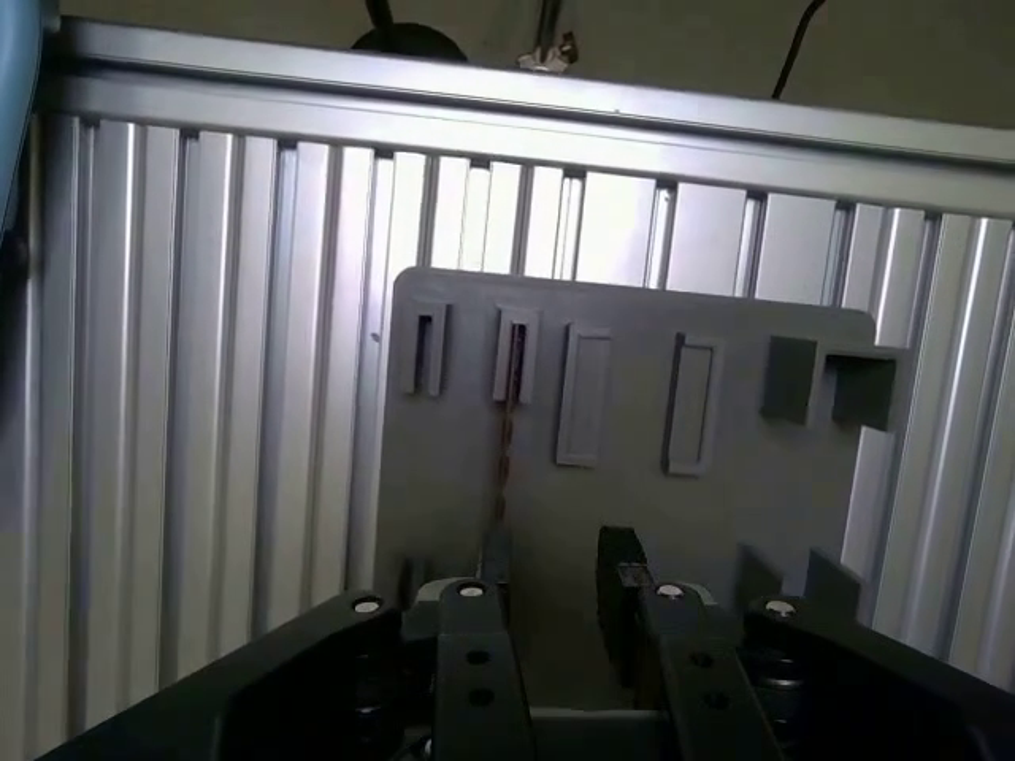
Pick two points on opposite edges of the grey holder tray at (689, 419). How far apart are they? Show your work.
Actual size ≈ 20.7 cm
Opposite edges: (380, 477), (846, 519)
Size in pixels = √((846 - 380)² + (519 - 477)²) = 468 px
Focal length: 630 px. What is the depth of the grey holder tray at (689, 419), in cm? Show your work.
Depth = focal length × actual size / size in pixels = 630 × 20.7 / 468 = 27.9 cm
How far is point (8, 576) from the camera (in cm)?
27.1
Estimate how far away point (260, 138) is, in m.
0.255
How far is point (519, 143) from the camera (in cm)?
25.9
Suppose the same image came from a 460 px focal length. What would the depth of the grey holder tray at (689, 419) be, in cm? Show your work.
Depth = focal length × actual size / size in pixels = 460 × 20.7 / 468 = 20.3 cm
